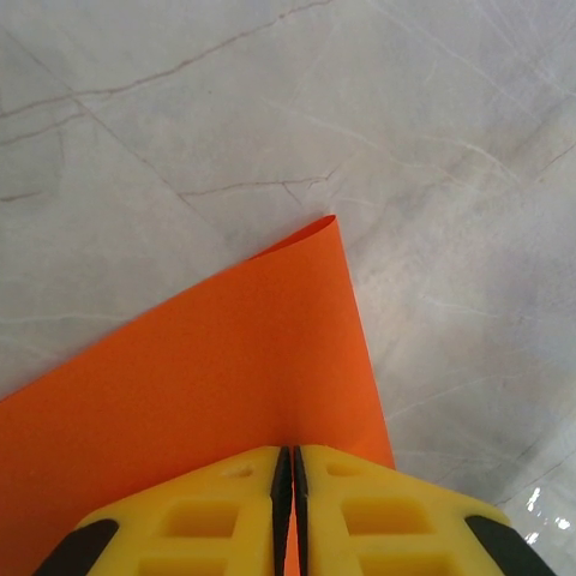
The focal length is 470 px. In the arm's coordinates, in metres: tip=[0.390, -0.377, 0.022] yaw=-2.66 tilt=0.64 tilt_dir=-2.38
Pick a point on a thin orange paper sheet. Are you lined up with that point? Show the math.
Thin orange paper sheet: pixel (252, 359)
Where the gripper would land if it went straight down: (286, 465)
Gap right in the picture: about -0.008 m
Gap up in the picture: about 0.026 m
Picture right, in the arm's axes = (cos(yaw), sin(yaw)) = (cos(-2.66), sin(-2.66)) = (-0.886, -0.463)
Picture up, in the arm's axes = (-sin(yaw), cos(yaw)) = (0.463, -0.886)
Move = gap right * picture right + gap up * picture up = -0.008 * (-0.886, -0.463) + 0.026 * (0.463, -0.886) = (0.019, -0.019) m
Goal = tip + move = (0.390, -0.377) + (0.019, -0.019) = (0.409, -0.396) m
Length of the move = sqrt(0.019^2 + (-0.019)^2) = 0.027 m
Lined up (within 0.02 m)? 0.027 >= 0.02, so no
